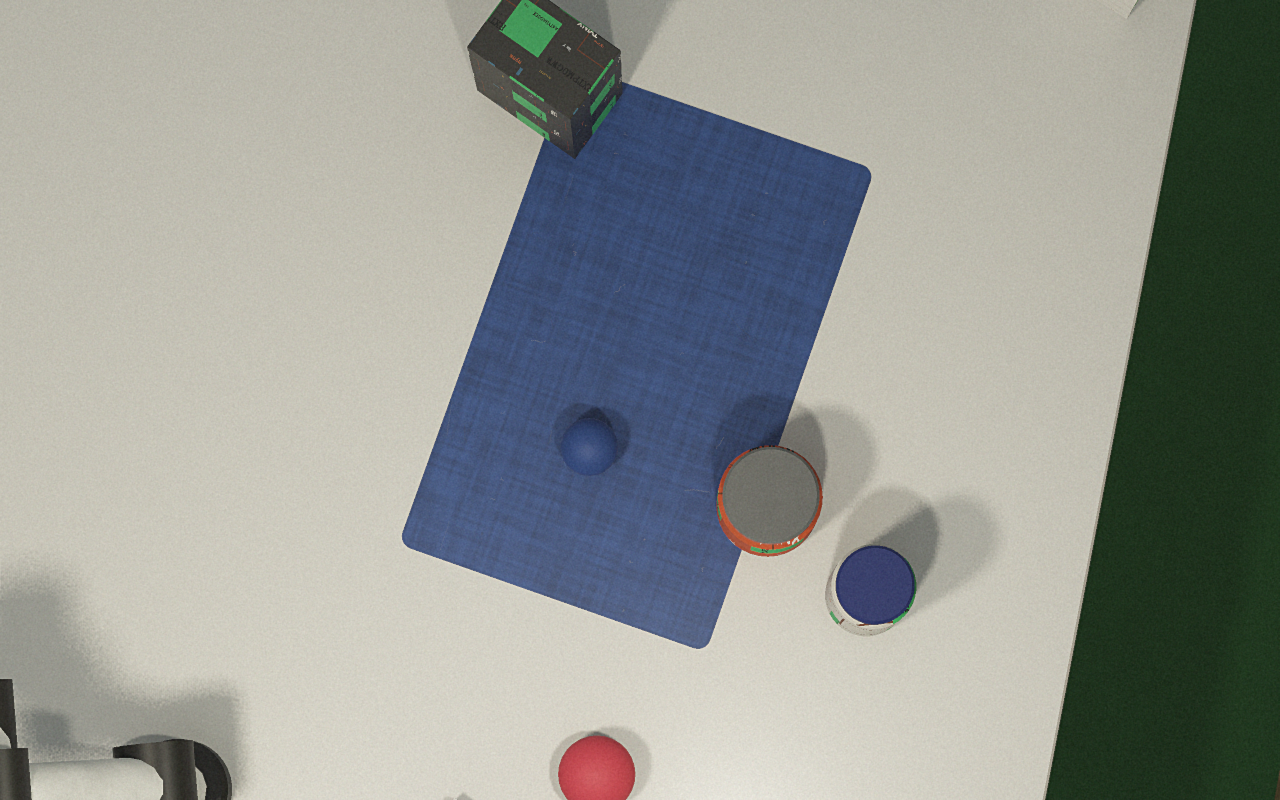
> How far apart, point to point, are the jar at (x=870, y=590) and the box at (x=547, y=70)?
About 0.4 metres
> From where this photo was taken, how far away is the jar at (x=870, y=590)?
About 2.7 metres
> depth from camera for the box at (x=547, y=70)
About 2.7 metres
> Would you say the ball at (x=589, y=447) is wider than 0.09 metres?
No
> Checking: how far is the ball at (x=589, y=447) from my camera right now?
About 2.8 metres
